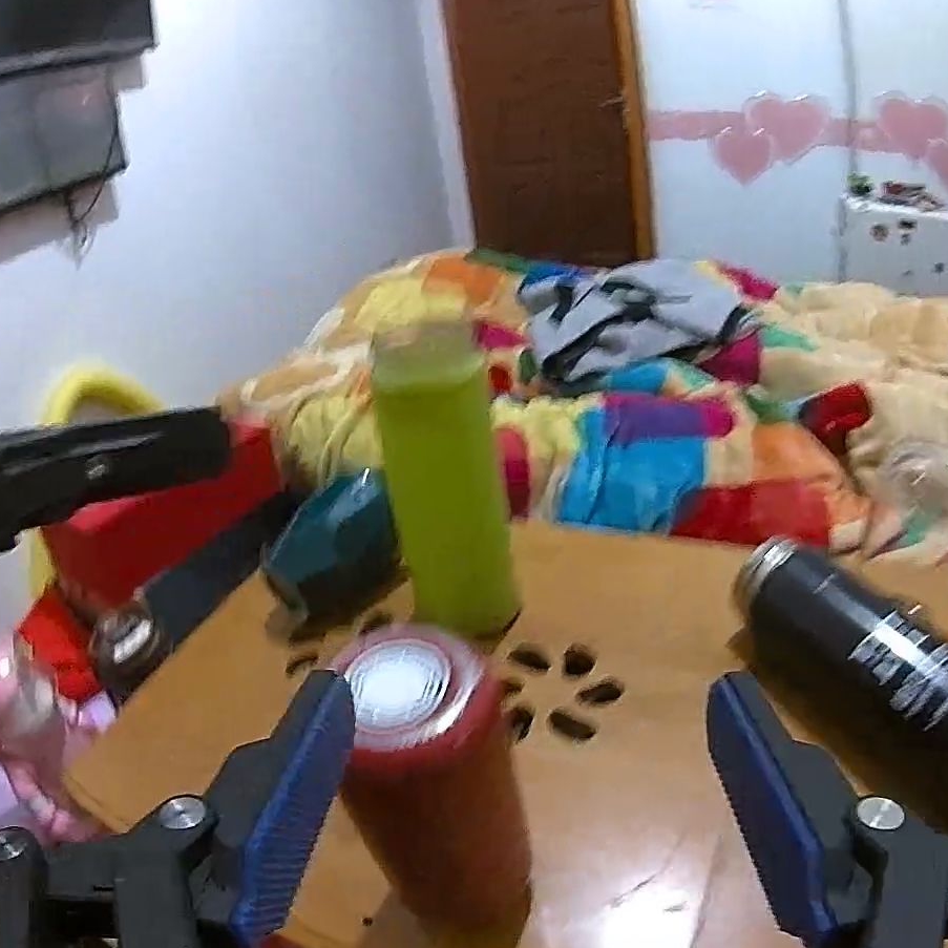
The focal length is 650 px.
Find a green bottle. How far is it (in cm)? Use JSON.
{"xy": [430, 386], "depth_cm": 30.1}
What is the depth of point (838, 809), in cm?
7.5
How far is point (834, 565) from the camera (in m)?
0.310
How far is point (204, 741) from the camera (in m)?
0.327
